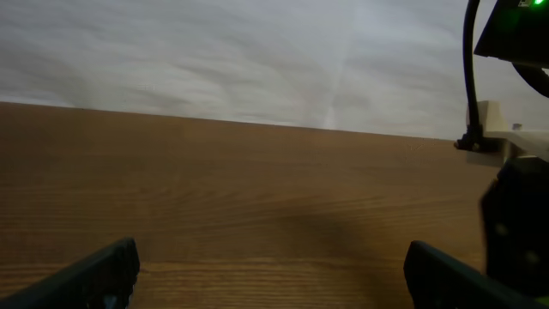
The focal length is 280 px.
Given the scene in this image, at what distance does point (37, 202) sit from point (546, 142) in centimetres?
50.6

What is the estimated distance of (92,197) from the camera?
1.181 ft

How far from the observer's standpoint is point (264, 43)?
568 mm

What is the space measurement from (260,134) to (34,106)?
1.528 ft

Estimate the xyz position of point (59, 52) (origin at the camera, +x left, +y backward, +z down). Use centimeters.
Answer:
(39.5, -52.2, -19.4)

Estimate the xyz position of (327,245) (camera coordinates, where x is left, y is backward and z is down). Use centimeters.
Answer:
(-7.4, -34.9, 11.4)

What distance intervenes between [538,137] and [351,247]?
0.220 m

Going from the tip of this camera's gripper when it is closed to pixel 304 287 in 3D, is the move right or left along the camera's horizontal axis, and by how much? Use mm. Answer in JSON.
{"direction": "right", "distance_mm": 37}

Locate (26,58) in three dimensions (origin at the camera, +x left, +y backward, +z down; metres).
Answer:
(0.455, -0.518, -0.181)

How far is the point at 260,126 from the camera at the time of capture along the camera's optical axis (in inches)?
25.30

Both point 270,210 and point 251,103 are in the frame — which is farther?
point 251,103

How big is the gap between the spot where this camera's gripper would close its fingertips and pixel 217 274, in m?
0.218

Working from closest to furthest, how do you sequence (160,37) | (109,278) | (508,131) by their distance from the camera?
(109,278) → (508,131) → (160,37)

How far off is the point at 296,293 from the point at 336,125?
18.92 inches

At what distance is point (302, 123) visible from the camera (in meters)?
0.674

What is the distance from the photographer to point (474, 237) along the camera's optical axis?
16.01 inches

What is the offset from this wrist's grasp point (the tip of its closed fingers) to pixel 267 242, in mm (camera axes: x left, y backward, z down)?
(2, -242, 70)

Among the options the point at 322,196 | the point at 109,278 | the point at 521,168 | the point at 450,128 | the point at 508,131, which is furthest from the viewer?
the point at 450,128

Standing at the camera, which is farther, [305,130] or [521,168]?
[305,130]

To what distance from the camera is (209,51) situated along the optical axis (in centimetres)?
56.2

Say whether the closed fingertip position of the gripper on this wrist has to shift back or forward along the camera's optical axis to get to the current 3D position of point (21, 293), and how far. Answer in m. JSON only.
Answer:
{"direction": "back", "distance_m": 0.034}

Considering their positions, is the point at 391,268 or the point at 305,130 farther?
the point at 305,130

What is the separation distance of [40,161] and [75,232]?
17.5cm

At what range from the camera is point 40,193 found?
0.353 meters

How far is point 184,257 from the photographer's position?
30.1cm

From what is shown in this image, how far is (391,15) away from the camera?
0.574 m
